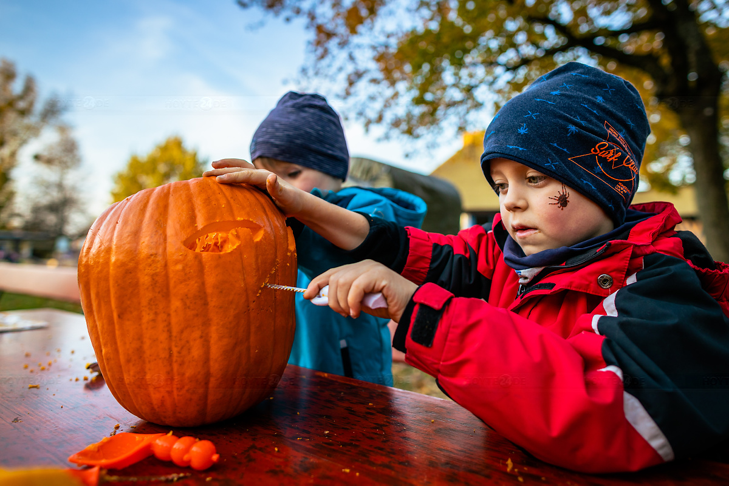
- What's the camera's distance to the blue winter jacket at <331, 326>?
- About 36.9 inches
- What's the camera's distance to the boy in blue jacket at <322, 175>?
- About 37.9 inches
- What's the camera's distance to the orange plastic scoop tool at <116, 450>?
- About 19.2 inches
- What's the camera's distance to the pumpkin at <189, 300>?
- About 21.6 inches
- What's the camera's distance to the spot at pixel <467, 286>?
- About 30.0 inches
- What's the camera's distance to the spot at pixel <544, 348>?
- About 18.8 inches
